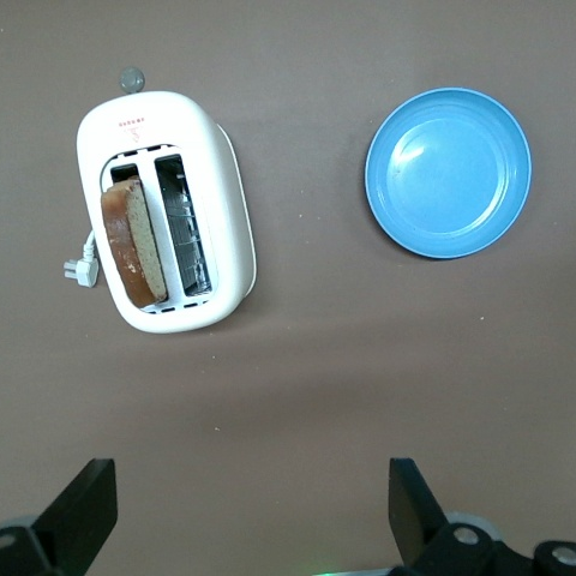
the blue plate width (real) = 196 millimeters.
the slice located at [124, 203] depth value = 362 millimeters.
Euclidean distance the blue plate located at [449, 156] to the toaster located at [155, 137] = 351 millimeters.
